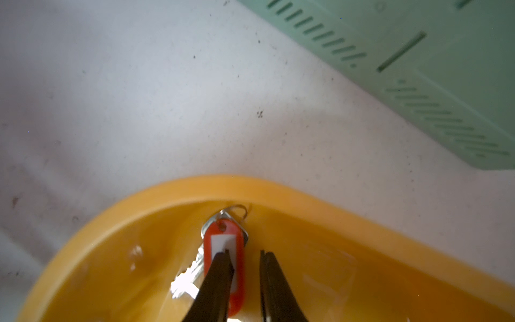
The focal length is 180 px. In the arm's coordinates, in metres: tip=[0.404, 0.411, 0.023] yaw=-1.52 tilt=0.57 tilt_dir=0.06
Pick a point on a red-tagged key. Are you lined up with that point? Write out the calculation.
Red-tagged key: at (220, 240)
Going straight down, the gripper lands at: (250, 258)
Offset right in the picture ≈ -0.014 m
Offset up in the picture ≈ 0.013 m
Picture right, in the arm's axes = (cos(yaw), sin(yaw)) = (cos(-1.52), sin(-1.52)) = (0.051, -0.999)
Picture up, in the arm's axes = (-sin(yaw), cos(yaw)) = (0.999, 0.051)
Move = offset right * picture right + offset up * picture up = -0.014 * (0.051, -0.999) + 0.013 * (0.999, 0.051) = (0.012, 0.015) m
New position = tip + move = (0.404, 0.411) + (0.012, 0.015) = (0.416, 0.426) m
Length of the move = sqrt(0.012^2 + 0.015^2) = 0.019 m
Lined up (within 0.02 m)? 0.019 < 0.02, so yes
